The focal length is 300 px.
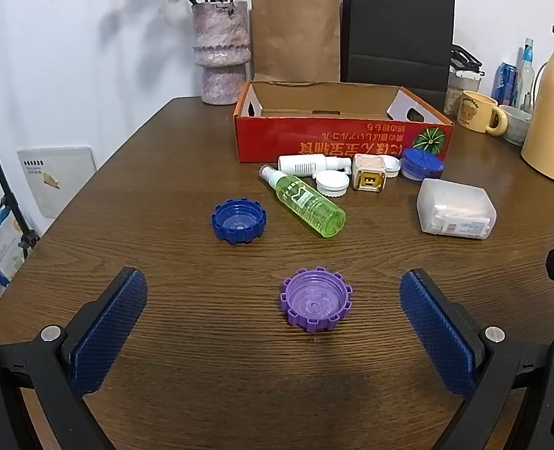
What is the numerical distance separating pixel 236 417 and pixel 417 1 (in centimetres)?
74.1

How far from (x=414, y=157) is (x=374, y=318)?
249 millimetres

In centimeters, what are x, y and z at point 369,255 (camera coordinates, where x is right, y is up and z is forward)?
(8.9, -3.1, 28.1)

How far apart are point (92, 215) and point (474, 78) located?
81.8cm

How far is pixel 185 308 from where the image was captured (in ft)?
0.764

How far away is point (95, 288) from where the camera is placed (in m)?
0.238

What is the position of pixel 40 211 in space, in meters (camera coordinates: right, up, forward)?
(-1.022, 0.015, 1.007)

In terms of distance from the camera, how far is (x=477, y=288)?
0.238 meters

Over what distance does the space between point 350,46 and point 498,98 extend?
20.20 inches

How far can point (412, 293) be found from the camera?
0.334 feet

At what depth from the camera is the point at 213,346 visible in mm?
207

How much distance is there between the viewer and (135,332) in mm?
210

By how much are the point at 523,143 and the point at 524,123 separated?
0.051 m

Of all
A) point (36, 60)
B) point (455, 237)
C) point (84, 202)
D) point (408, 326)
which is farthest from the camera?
point (36, 60)

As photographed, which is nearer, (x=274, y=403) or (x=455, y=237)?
(x=274, y=403)

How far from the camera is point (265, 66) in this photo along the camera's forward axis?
625mm

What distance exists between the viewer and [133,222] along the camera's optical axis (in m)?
0.315

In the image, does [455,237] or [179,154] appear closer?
[455,237]

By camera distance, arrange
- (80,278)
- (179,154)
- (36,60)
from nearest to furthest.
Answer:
(80,278) → (179,154) → (36,60)

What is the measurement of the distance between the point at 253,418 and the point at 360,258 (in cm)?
17.4

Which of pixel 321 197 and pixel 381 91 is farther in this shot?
pixel 381 91

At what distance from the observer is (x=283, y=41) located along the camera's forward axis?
1.896 ft

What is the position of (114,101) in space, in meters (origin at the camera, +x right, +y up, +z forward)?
(-0.476, 0.345, 0.726)
